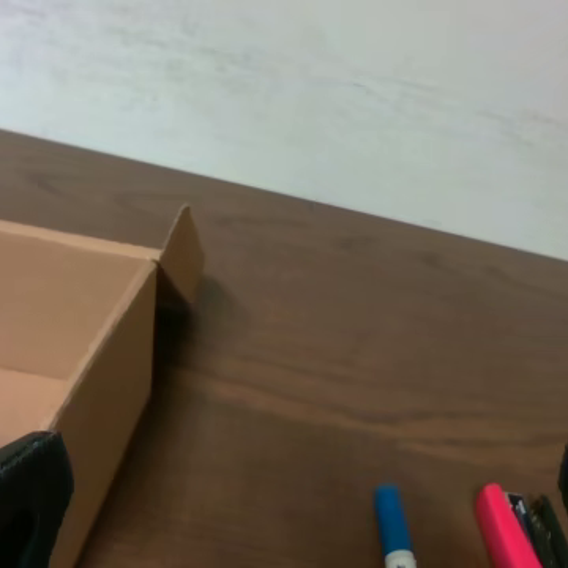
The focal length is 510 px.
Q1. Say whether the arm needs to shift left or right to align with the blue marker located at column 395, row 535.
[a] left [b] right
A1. b

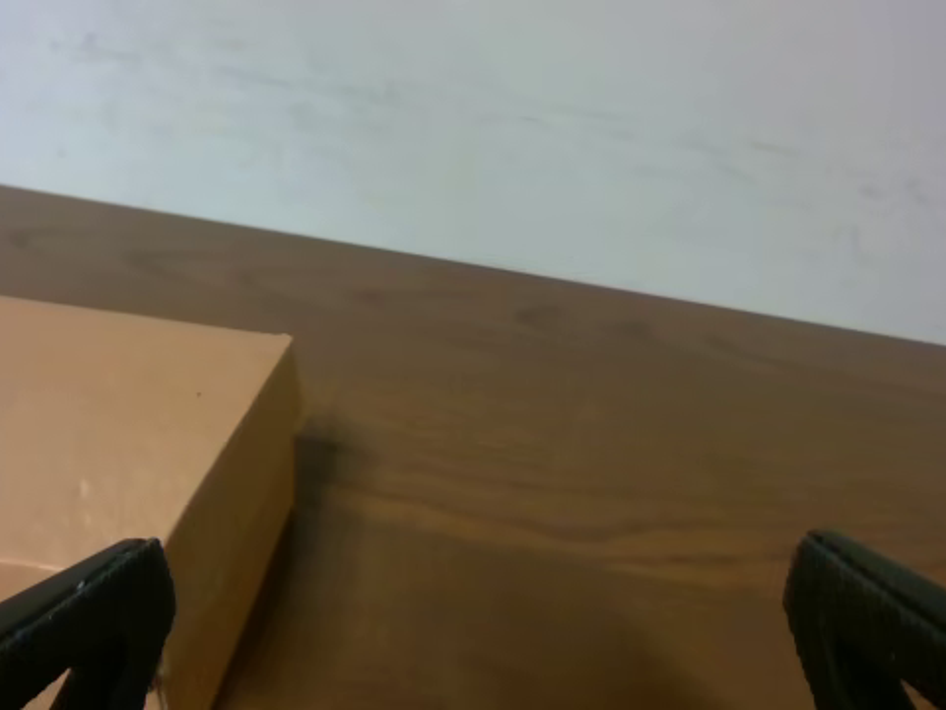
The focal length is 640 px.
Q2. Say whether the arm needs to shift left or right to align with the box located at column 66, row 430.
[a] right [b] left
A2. b

